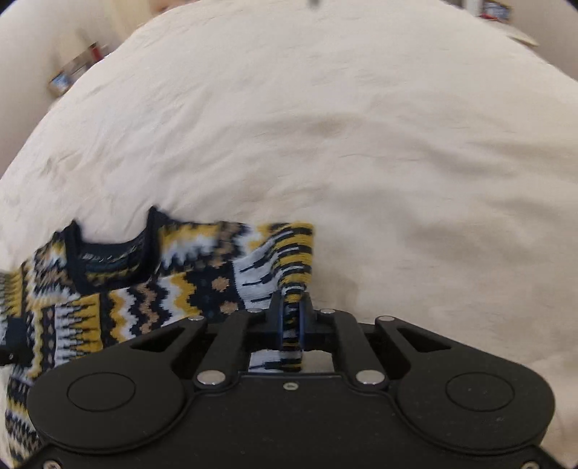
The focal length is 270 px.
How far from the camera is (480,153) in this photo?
229mm

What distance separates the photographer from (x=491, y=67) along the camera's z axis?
1.104 feet

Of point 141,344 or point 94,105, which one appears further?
point 94,105

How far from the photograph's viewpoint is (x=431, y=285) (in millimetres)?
180

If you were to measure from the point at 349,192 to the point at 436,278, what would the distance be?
0.349 feet

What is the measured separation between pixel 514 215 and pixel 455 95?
0.224 m

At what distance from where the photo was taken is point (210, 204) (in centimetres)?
25.2

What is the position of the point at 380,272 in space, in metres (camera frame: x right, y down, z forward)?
(0.065, 0.022, 0.193)

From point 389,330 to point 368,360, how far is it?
0.072 ft

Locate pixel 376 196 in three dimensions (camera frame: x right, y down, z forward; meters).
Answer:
(0.072, -0.041, 0.227)

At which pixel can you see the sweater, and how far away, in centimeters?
(152, 288), 20.8 centimeters

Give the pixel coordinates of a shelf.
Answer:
(71,68)

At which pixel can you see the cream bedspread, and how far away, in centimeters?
(361, 143), 26.3 centimeters

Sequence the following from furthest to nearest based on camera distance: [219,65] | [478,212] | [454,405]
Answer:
1. [219,65]
2. [478,212]
3. [454,405]

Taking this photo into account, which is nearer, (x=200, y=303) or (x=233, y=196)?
(x=200, y=303)

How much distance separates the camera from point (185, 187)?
26.9 cm

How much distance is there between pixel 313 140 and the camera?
0.903 ft

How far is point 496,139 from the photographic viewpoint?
9.25 inches

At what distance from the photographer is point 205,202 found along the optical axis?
254mm

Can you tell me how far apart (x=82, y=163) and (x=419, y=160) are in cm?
50.7
